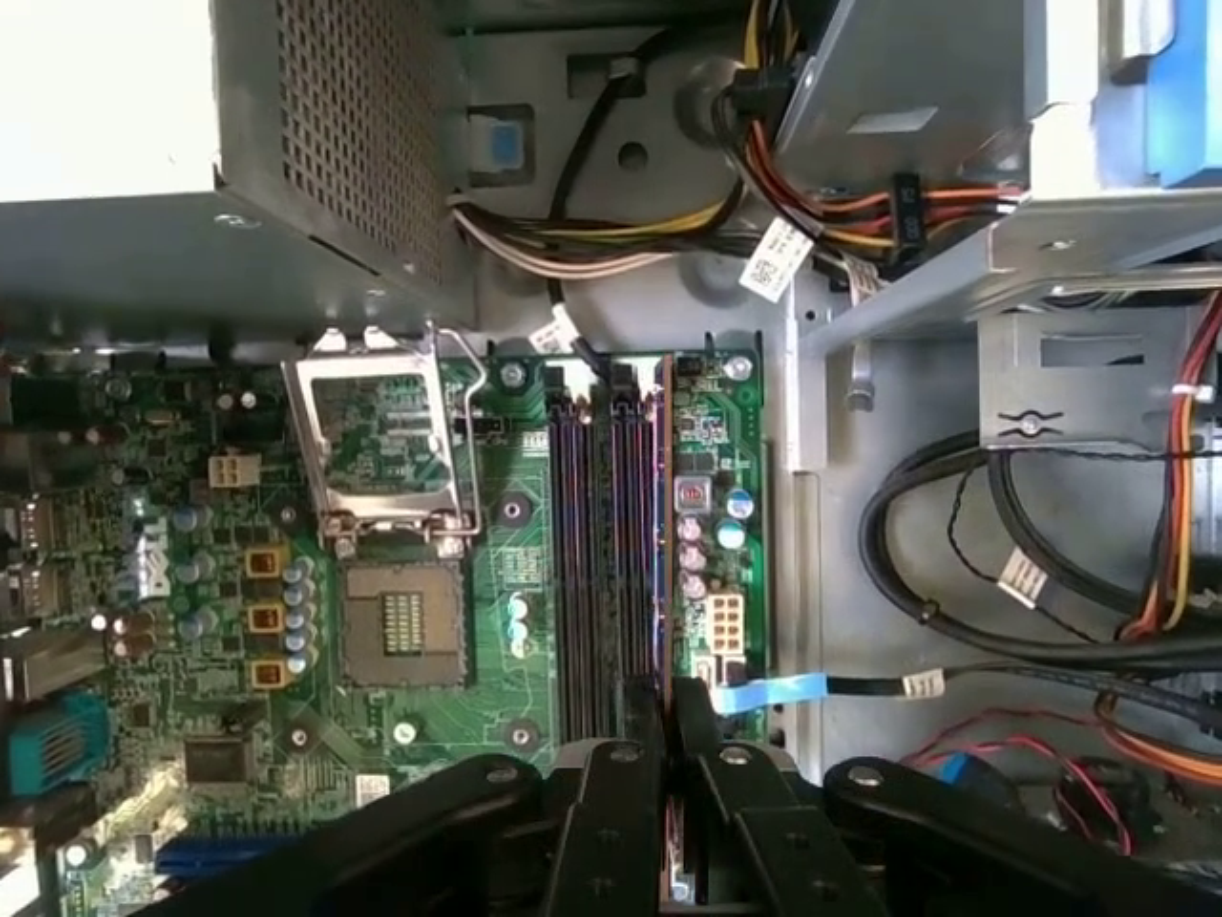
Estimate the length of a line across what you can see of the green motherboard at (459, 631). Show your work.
Actual size ≈ 22.4 cm
Edge pixels: (102, 641), (767, 624)
Size in the image = √((767 - 102)² + (641 - 624)²) = 665 px
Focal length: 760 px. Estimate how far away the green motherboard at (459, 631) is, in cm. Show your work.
Distance = focal length · actual size / size in the image = 760 · 22.4 / 665 = 25.6 cm
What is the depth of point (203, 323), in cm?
21.5
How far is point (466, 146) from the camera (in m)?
0.245
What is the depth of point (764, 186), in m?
0.193
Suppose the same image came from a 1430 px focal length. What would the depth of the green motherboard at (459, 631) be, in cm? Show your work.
Distance = focal length · actual size / size in the image = 1430 · 22.4 / 665 = 48.2 cm
